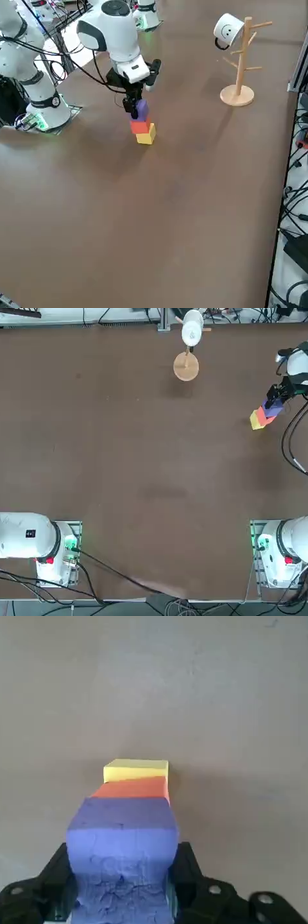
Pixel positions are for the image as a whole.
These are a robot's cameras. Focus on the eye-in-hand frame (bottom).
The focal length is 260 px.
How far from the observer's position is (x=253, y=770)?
0.968ft

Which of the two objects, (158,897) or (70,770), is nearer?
(158,897)

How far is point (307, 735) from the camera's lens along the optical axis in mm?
284

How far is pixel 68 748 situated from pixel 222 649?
0.205m

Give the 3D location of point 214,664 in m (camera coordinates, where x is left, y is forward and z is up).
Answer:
(-0.064, 0.277, 0.112)

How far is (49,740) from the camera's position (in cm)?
30.5

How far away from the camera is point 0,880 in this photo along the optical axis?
34.9cm

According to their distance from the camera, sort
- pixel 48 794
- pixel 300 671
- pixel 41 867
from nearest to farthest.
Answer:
pixel 300 671
pixel 48 794
pixel 41 867

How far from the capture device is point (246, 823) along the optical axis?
1.007 feet

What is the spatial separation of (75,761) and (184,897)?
23.8 cm

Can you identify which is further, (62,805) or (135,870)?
(62,805)

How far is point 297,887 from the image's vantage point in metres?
0.318

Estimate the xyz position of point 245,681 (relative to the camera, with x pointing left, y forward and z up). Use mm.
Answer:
(-97, 278, 95)

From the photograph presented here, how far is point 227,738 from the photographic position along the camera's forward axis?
0.954ft

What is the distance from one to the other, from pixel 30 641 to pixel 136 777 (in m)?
0.201

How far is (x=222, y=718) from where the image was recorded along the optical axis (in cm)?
28.7

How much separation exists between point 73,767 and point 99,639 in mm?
149
